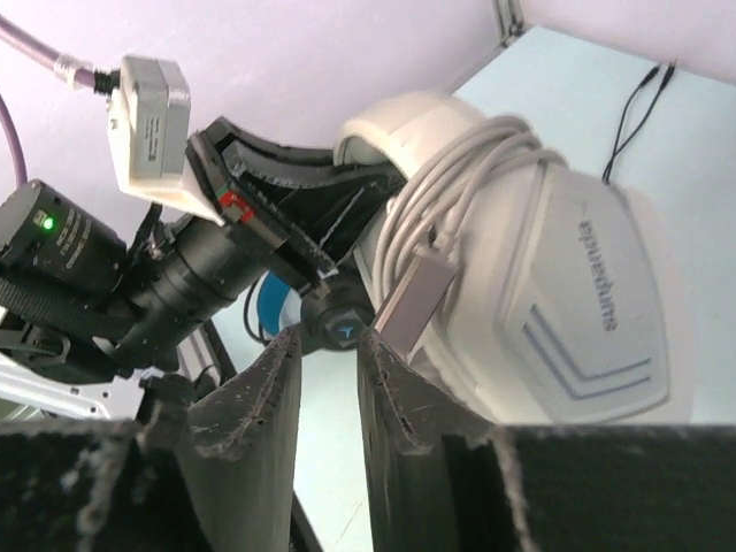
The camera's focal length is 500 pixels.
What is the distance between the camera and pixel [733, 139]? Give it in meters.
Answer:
Approximately 0.578 meters.
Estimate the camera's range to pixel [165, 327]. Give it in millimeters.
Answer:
The camera is 274 millimeters from pixel [165, 327].
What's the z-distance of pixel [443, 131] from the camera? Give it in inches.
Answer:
About 7.6 inches.
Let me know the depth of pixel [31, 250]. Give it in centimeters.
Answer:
22.0 centimeters.
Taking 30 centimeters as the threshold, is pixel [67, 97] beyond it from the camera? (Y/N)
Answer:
Y
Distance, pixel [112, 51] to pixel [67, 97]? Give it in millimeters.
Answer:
I'd say 81 millimeters.
